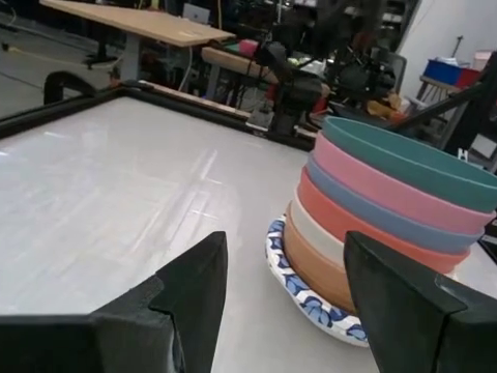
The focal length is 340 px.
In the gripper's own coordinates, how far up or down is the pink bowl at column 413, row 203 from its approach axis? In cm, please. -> down by 2.8 centimeters
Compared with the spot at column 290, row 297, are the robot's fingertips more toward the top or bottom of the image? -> top
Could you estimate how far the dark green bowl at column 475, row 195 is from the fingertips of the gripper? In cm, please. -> 16.7 centimeters
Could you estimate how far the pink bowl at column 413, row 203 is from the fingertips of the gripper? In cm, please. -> 14.4 centimeters
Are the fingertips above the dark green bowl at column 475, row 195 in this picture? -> no
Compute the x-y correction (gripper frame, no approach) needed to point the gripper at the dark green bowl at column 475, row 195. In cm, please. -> right by 13.0 centimeters, down by 2.1 centimeters
